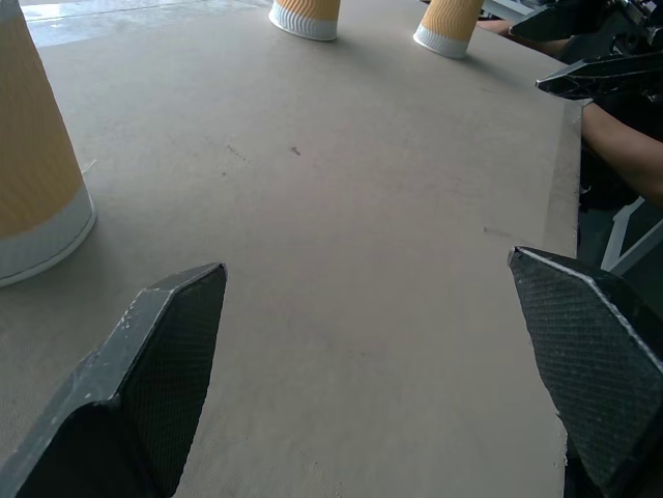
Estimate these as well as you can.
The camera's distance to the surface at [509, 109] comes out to forty centimetres.
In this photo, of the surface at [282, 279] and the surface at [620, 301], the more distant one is the surface at [282, 279].
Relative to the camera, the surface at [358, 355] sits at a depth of sixteen centimetres.
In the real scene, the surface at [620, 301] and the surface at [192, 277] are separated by eight centimetres, point to point.
